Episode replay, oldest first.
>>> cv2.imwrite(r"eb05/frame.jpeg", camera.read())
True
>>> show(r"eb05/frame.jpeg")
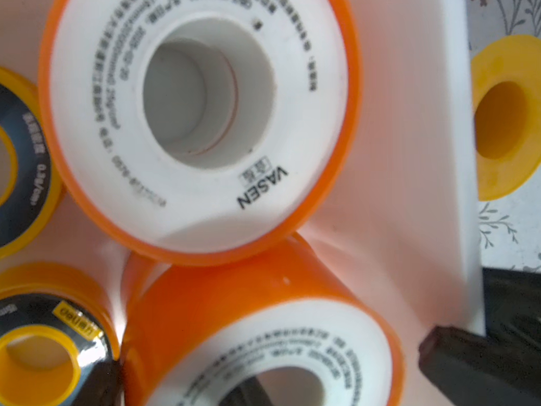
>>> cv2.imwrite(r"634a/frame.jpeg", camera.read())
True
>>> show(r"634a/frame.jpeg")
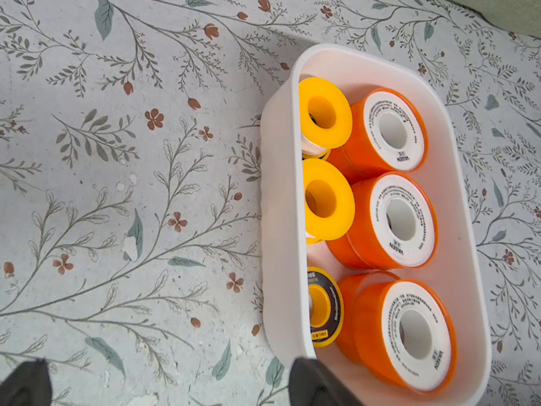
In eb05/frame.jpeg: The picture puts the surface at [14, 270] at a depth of 9.8 centimetres.
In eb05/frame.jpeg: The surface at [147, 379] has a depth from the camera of 6.8 centimetres.
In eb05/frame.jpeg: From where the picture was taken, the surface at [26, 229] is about 8.8 centimetres away.
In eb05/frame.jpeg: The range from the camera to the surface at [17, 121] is 8.0 centimetres.
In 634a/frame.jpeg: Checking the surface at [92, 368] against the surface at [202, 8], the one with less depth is the surface at [92, 368].
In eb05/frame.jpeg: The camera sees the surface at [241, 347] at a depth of 7.2 centimetres.
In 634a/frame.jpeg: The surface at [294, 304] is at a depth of 23.4 centimetres.
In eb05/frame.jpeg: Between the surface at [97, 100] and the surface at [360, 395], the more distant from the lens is the surface at [360, 395].
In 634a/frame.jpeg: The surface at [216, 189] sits 28.2 centimetres from the camera.
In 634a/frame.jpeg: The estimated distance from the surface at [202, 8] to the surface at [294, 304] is 24.9 centimetres.
